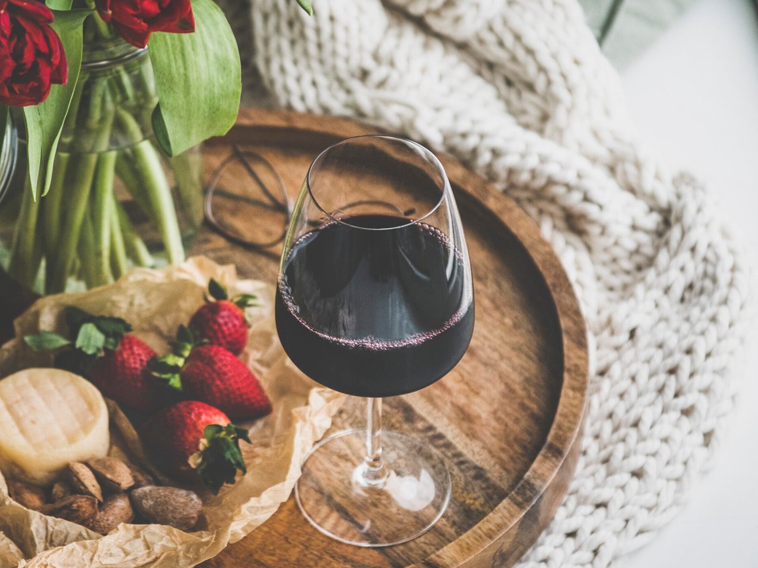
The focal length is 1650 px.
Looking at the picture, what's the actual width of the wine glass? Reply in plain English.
The breadth of the wine glass is about 9.3 centimetres.
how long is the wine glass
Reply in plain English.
The estimate for the length of the wine glass is 19.7 centimetres.
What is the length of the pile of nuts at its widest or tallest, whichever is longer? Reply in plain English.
The physical length of the pile of nuts comes to roughly 9.8 centimetres.
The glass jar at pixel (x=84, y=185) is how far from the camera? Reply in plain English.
The estimated depth of the glass jar at pixel (x=84, y=185) from the camera is 88.6 centimetres.
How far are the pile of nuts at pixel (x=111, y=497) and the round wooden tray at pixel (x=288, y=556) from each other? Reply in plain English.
The pile of nuts at pixel (x=111, y=497) and the round wooden tray at pixel (x=288, y=556) are 9.5 centimetres apart.
